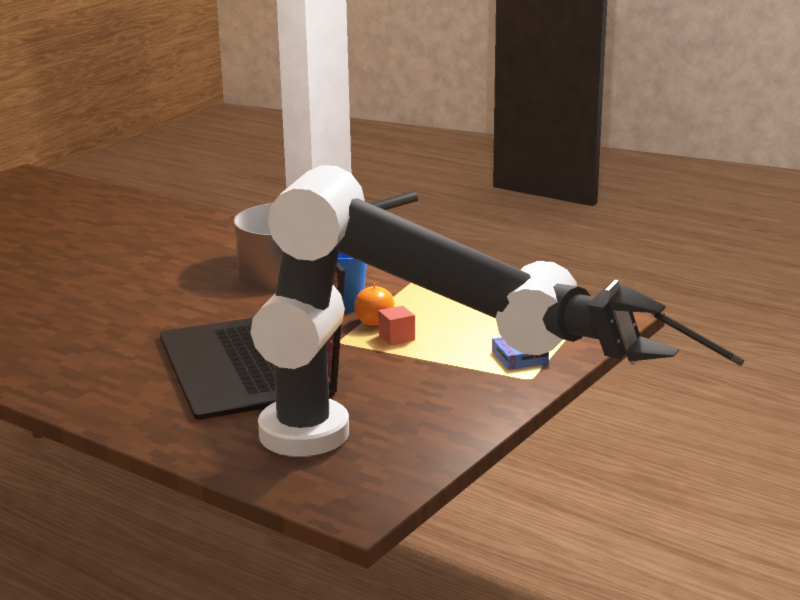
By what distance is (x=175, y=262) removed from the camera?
2528 millimetres

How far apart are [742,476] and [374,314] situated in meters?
1.21

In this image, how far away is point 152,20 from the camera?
5805mm

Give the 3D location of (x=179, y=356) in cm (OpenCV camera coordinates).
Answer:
(-37.0, 9.5, 208.6)

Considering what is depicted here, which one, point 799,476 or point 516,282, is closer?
point 516,282

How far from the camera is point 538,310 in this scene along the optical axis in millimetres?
1736

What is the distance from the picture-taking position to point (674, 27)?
523.8 cm

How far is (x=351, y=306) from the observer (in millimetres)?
2272

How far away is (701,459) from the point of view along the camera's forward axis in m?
3.02

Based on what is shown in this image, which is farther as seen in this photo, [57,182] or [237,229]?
[57,182]

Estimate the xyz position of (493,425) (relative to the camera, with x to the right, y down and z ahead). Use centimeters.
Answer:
(14.1, 18.9, 187.4)

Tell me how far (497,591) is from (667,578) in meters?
0.36

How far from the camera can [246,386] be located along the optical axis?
6.486 feet

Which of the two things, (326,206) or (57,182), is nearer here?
(326,206)

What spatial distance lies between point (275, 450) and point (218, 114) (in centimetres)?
461.7

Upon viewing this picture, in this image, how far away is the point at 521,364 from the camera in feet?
6.73

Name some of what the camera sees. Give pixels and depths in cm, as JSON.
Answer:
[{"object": "pencil", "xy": [699, 338], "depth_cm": 159.1}]

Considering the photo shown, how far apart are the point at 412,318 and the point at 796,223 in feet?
9.38
